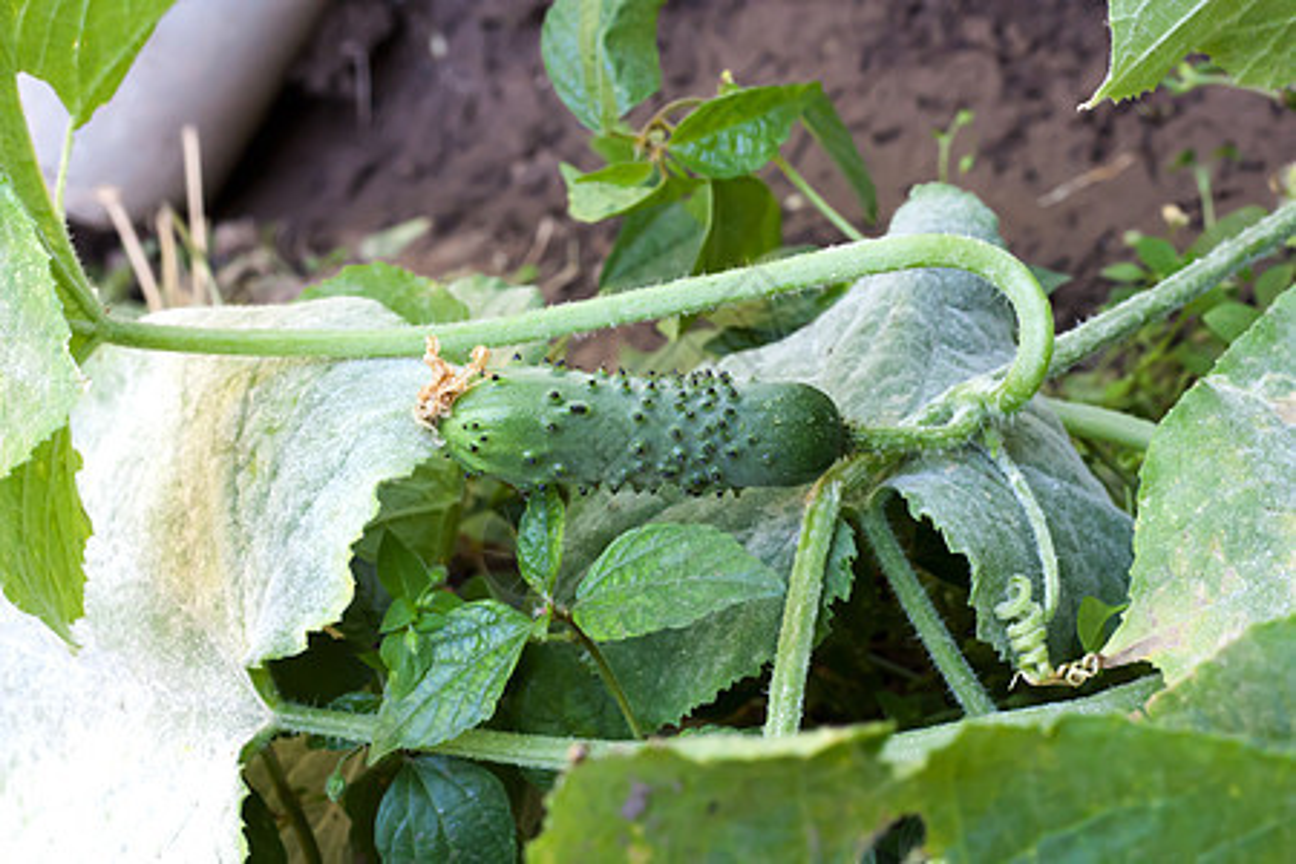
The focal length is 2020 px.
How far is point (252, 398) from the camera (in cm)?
46.9
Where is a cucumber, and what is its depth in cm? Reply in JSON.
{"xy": [643, 430], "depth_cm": 43.4}
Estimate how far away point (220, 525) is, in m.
0.46
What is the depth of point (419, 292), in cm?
53.8
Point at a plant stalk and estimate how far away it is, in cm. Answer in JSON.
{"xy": [640, 312], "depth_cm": 44.3}
